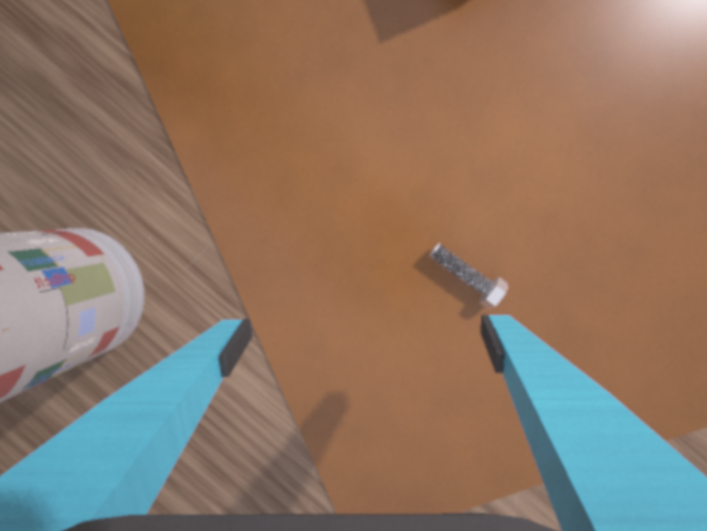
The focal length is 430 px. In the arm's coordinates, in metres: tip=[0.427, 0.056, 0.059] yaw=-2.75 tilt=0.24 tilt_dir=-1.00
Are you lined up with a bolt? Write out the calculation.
Bolt: at (471, 276)
Going straight down, the gripper lands at: (380, 287)
Error right in the image ≈ 0.040 m
Error up in the image ≈ 0.006 m
Image right, in the arm's axes = (cos(yaw), sin(yaw)) = (cos(-2.75), sin(-2.75)) = (-0.924, -0.382)
Image up, in the arm's axes = (-sin(yaw), cos(yaw)) = (0.382, -0.924)
Move = error right × image right + error up × image up = 0.040 × (-0.924, -0.382) + 0.006 × (0.382, -0.924) = (-0.035, -0.021) m
New position = tip + move = (0.427, 0.056) + (-0.035, -0.021) = (0.392, 0.035) m
Distance to move = √((-0.035)² + (-0.021)²) = 0.041 m
Lined up (within 0.02 m)? 0.041 ≥ 0.02, so no
